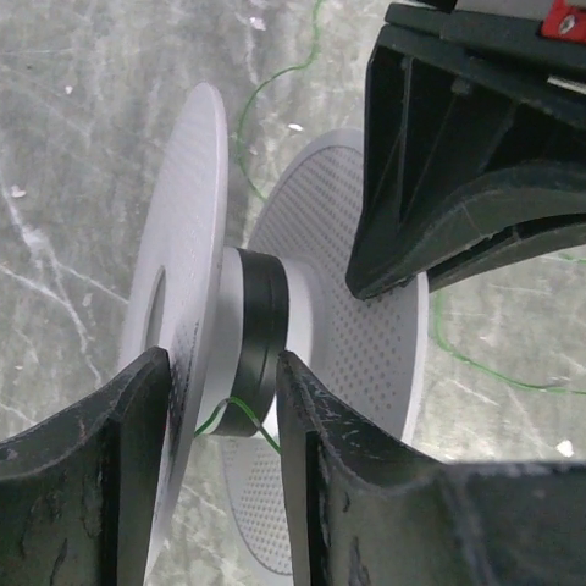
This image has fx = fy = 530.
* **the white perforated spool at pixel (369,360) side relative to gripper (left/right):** right
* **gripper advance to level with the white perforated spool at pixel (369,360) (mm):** 10
